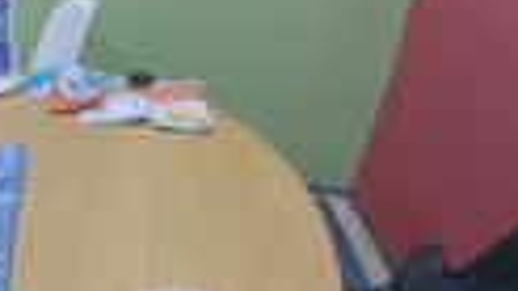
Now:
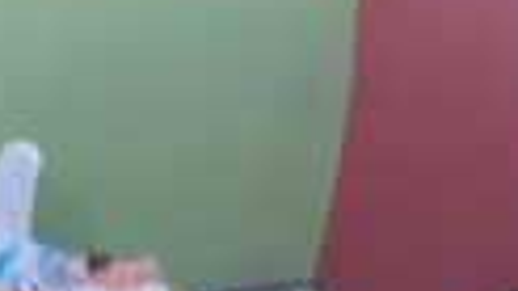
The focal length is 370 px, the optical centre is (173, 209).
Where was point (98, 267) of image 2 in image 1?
[140, 84]
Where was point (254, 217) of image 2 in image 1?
[302, 109]
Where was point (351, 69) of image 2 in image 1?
out of view
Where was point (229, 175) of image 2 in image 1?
[282, 60]
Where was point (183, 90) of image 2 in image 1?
out of view
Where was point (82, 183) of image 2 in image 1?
[133, 46]
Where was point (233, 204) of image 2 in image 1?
[283, 91]
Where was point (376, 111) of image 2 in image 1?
[434, 31]
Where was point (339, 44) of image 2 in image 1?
out of view
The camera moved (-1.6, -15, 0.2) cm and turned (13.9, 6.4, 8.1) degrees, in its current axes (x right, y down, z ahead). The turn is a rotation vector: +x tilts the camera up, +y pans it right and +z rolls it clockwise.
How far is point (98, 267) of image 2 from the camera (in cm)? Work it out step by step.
Match in image 1: (140, 84)
Lens distortion: too large to triangulate
Depth ≈ 61.9 cm
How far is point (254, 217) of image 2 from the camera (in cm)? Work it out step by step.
Match in image 1: (302, 109)
Lens distortion: too large to triangulate
Depth ≈ 157.7 cm
